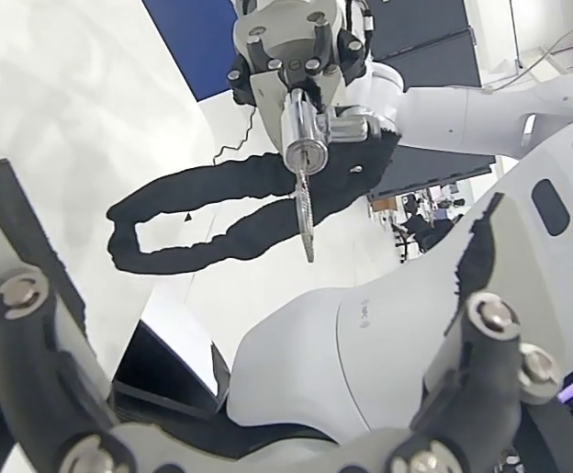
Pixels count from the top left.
Could you estimate how far the lock at 305,139 is from the camera (inches)? Leave out the unit.

7.6

What distance separates the point at 218,119 from the camera (inches)? Leave out the unit.

83.1

does the point at 297,117 sit further than 20 inches away from the lens
Return a boolean.

False

Is it the case that the point at 3,140 is closer to the camera than the point at 137,362? Return a boolean.

True

Which is farther away in this picture, the point at 225,113 or the point at 337,152?

point at 225,113

